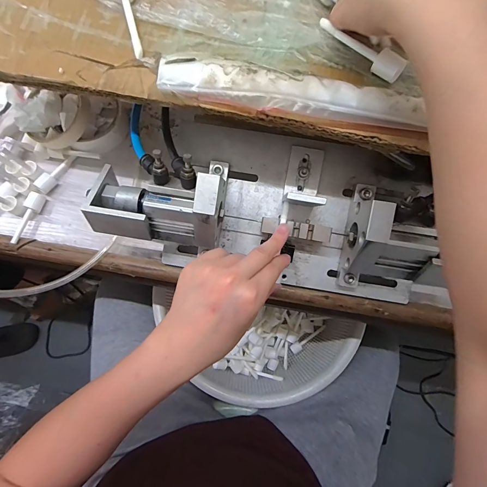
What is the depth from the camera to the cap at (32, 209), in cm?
37.1
